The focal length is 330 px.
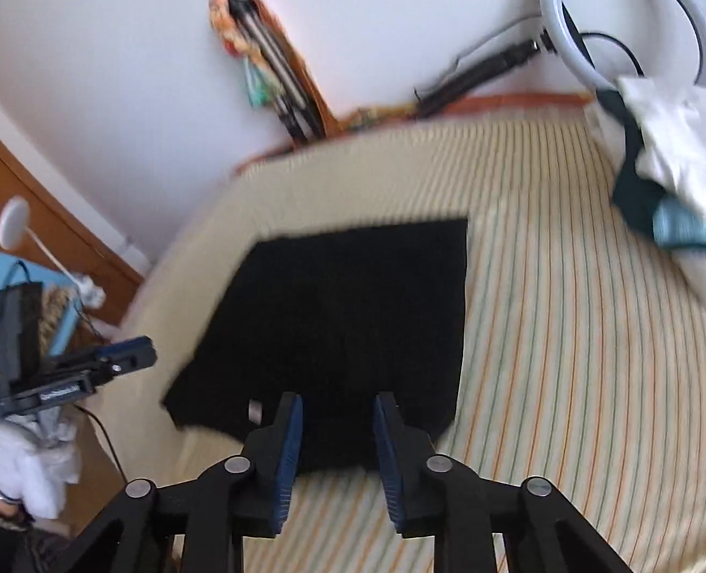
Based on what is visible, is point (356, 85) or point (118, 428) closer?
point (118, 428)

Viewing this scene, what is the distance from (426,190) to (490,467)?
25.2 cm

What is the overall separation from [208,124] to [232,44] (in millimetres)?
250

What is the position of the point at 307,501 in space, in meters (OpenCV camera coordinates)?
(-0.028, 0.137, 0.178)

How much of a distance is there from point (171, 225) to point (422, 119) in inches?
35.44

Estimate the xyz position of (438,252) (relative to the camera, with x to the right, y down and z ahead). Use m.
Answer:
(0.067, -0.027, 0.253)

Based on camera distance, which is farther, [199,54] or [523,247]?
[199,54]

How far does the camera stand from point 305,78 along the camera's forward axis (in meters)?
0.436

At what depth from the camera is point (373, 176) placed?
369mm

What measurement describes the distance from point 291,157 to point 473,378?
1.562 feet

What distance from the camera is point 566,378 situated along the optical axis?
0.156 metres

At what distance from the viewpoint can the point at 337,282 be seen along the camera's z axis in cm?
27.2

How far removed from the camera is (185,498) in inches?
2.31

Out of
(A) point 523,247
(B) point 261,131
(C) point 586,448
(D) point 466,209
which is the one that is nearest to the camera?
(C) point 586,448

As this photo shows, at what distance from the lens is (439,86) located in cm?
40.8

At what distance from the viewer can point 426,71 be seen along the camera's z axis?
1.307 ft

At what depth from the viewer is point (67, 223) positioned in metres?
0.915

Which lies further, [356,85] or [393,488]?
[356,85]

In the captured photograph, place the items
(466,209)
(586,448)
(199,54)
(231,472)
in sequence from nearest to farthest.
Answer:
1. (231,472)
2. (586,448)
3. (466,209)
4. (199,54)

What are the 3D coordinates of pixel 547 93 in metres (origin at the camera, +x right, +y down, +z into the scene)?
(0.270, -0.274, 0.343)

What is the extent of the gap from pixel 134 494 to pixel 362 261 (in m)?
0.239

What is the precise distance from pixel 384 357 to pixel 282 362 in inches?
3.23

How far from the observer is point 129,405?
326mm
